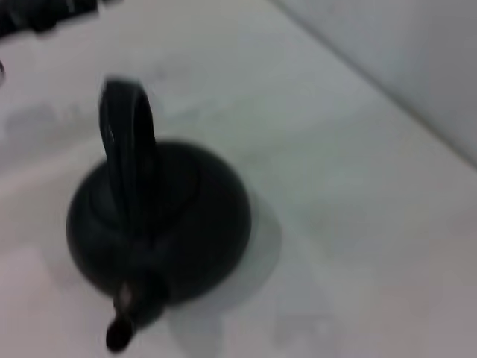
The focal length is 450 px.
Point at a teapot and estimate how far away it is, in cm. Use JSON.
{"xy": [160, 224], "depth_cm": 27.9}
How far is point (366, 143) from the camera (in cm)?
40.5
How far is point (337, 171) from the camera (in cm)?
38.8
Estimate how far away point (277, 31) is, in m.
0.540
